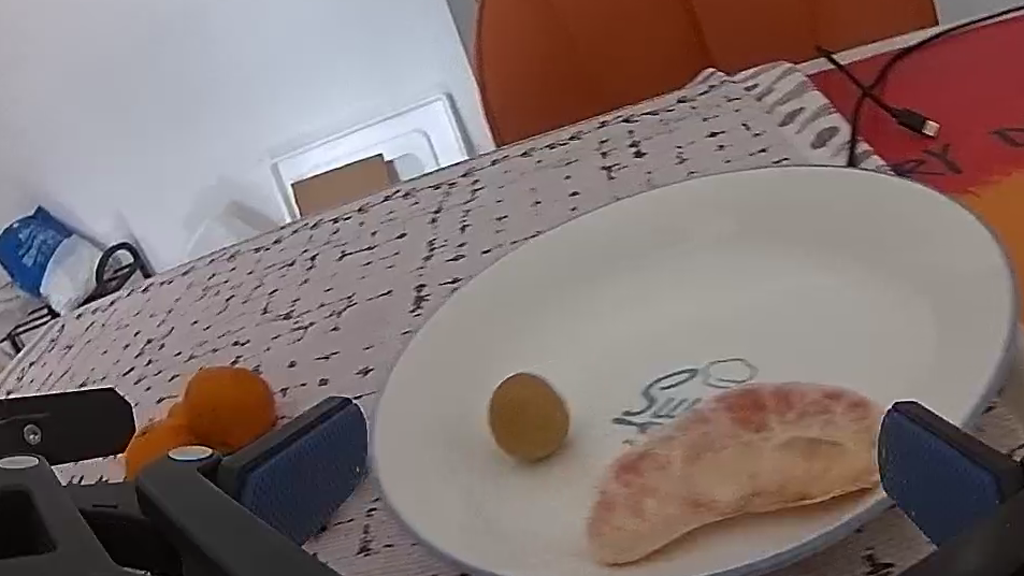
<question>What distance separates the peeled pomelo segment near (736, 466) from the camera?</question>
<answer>Roughly 20.6 centimeters.</answer>
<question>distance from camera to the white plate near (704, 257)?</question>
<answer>Roughly 31.6 centimeters.</answer>
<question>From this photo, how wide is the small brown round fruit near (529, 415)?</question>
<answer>Roughly 2.9 centimeters.</answer>
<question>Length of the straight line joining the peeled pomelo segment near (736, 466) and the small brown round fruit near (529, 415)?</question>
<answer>Roughly 7.6 centimeters.</answer>
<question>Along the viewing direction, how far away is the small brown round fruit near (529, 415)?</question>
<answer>Roughly 25.2 centimeters.</answer>
